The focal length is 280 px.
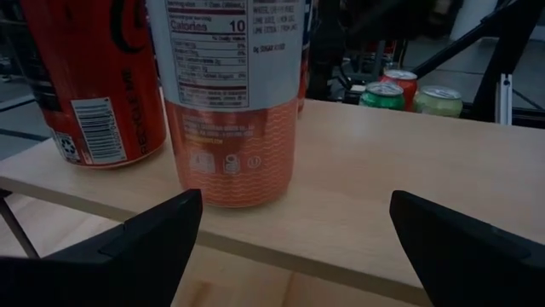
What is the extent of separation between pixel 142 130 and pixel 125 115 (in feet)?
0.047

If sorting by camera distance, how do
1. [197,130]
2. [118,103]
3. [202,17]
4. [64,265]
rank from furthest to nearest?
[118,103], [197,130], [202,17], [64,265]

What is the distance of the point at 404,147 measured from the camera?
0.217 m

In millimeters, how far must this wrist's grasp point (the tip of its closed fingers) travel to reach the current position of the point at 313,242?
35

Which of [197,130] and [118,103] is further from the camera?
[118,103]

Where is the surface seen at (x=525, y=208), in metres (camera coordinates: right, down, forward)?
(0.149, 0.031, 0.162)

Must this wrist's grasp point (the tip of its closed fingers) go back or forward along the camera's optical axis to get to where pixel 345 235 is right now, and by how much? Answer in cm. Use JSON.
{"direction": "forward", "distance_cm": 2.9}

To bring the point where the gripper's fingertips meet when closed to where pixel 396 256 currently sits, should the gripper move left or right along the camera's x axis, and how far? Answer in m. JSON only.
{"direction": "right", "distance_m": 0.048}

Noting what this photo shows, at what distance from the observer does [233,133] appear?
119 mm

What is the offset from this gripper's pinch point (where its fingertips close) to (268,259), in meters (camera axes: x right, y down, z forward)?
(-0.013, 0.031, 0.023)

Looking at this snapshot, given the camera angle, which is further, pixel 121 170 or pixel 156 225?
pixel 121 170

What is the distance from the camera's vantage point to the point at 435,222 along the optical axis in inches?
3.23

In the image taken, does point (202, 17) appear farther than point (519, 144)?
No

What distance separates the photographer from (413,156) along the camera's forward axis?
208 millimetres

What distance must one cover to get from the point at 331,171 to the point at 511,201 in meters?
0.109

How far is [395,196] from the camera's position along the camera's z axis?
10.6 cm

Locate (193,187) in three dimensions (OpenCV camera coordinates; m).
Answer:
(-0.041, 0.016, 0.141)

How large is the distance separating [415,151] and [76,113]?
0.741 feet

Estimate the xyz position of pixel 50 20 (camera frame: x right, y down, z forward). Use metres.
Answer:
(-0.099, -0.060, 0.120)

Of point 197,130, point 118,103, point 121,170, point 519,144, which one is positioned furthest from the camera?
point 519,144

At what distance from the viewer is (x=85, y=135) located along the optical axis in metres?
0.151

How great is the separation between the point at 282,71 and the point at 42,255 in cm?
34.1

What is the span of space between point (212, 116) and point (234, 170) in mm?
28

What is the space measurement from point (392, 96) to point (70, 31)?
37.4 centimetres

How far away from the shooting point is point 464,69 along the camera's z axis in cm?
357.3

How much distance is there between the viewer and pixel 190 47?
4.01 inches

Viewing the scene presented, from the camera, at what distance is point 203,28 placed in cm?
9.7
